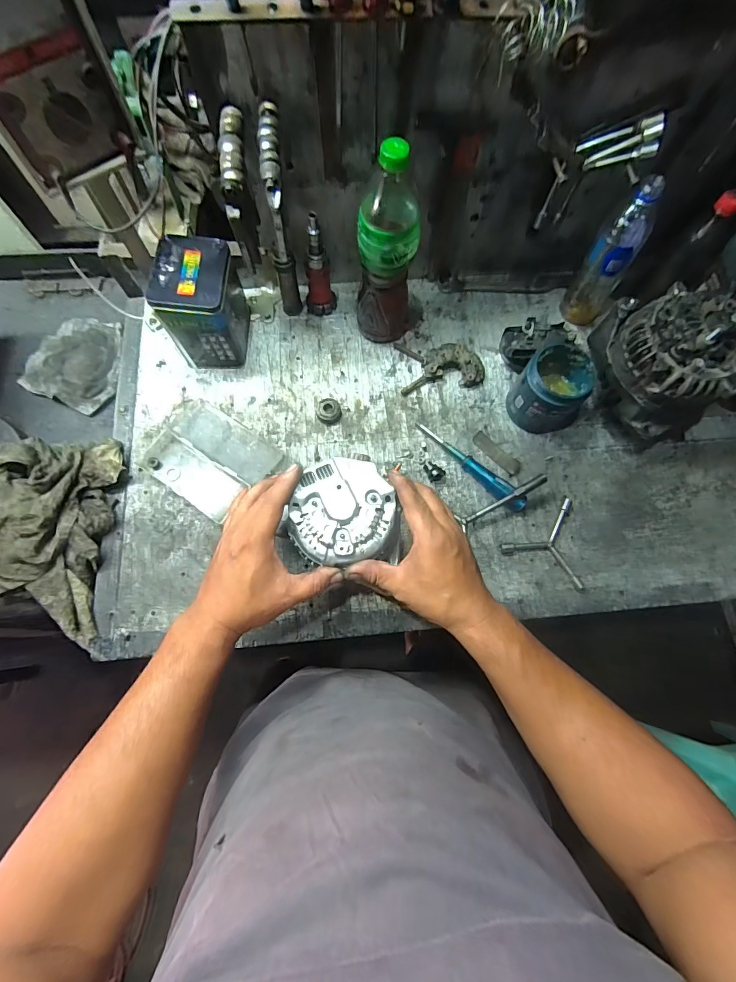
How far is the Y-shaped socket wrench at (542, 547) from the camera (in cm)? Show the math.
Edges: (570, 498), (570, 581)
True span across the view ≈ 11.8 cm
Span in pixels = 581 − 498 = 83 px
Focal length ≈ 400 px
Depth = focal length × true span ÷ span in pixels = 400 × 11.8 ÷ 83 = 56.9 cm
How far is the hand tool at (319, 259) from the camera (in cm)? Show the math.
Edges: (315, 213), (315, 316)
True span across the view ≈ 15.8 cm
Span in pixels = 316 − 213 = 103 px
Depth = focal length × true span ÷ span in pixels = 400 × 15.8 ÷ 103 = 61.4 cm
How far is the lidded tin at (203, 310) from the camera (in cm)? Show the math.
Edges: (197, 236), (197, 369)
True span across the view ≈ 20.0 cm
Span in pixels = 369 − 236 = 133 px
Depth = focal length × true span ÷ span in pixels = 400 × 20.0 ÷ 133 = 60.2 cm
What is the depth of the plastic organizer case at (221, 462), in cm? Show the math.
Edges: (179, 405), (275, 474)
True span across the view ≈ 17.4 cm
Span in pixels = √((275 − 179)² + (474 − 405)²) = 118 px
Depth = focal length × true span ÷ span in pixels = 400 × 17.4 ÷ 118 = 59.0 cm
